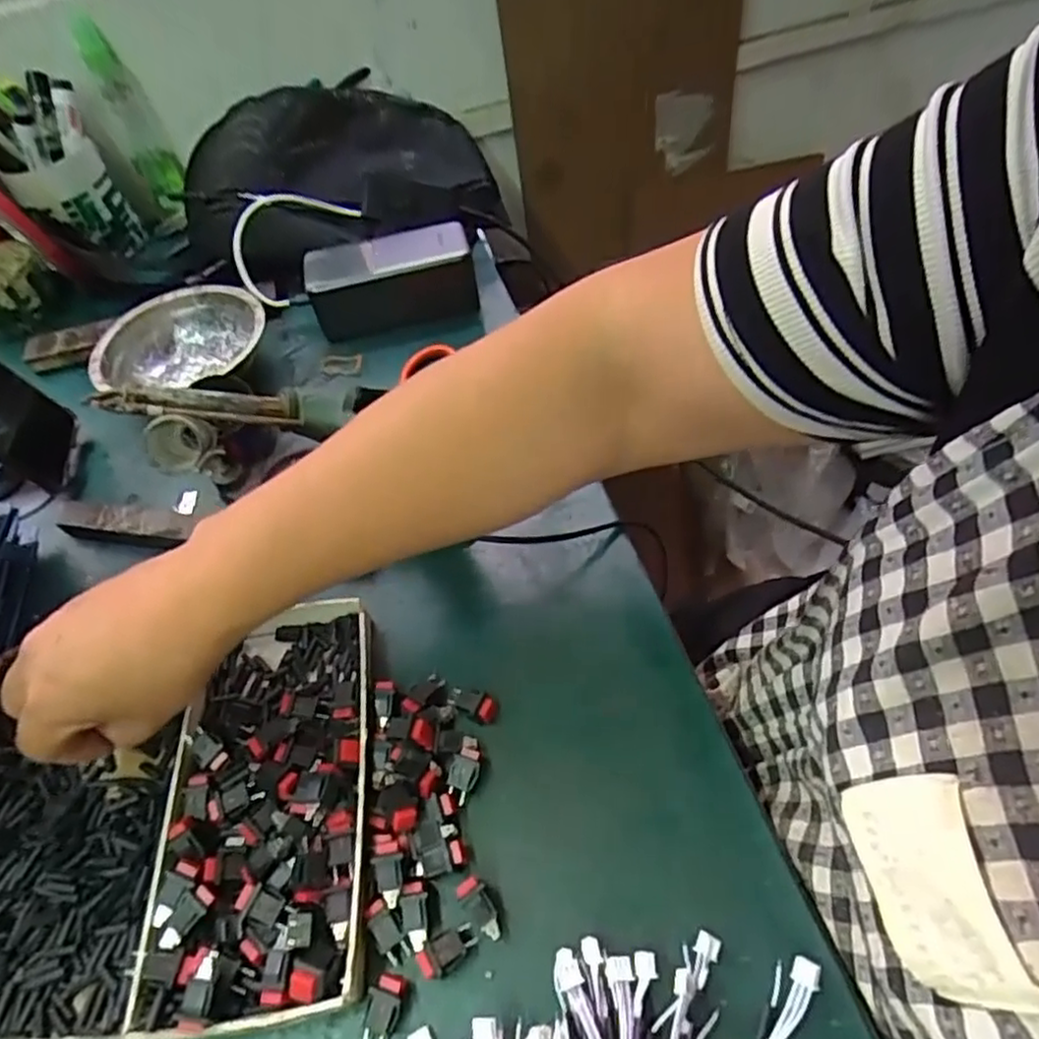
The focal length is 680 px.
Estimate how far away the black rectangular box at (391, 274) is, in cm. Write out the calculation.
Edges: (309, 299), (474, 264)
True size ≈ 13.0 cm
Size in pixels = √((474 − 309)² + (299 − 264)²) = 169 px
Distance from the camera = focal length × true size / size in pixels = 680 × 13.0 / 169 = 52.3 cm
